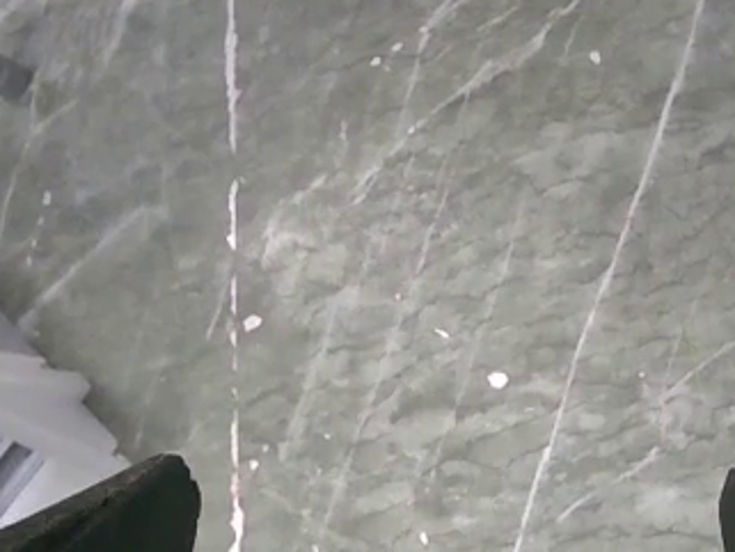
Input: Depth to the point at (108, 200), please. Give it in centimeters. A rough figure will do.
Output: 44 cm
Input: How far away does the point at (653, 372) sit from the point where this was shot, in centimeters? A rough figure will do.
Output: 32 cm
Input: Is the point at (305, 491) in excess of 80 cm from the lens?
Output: no
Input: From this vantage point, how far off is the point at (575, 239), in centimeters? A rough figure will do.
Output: 34 cm
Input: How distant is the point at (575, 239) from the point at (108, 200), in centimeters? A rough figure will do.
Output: 22 cm
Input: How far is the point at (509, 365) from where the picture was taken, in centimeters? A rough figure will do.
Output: 34 cm
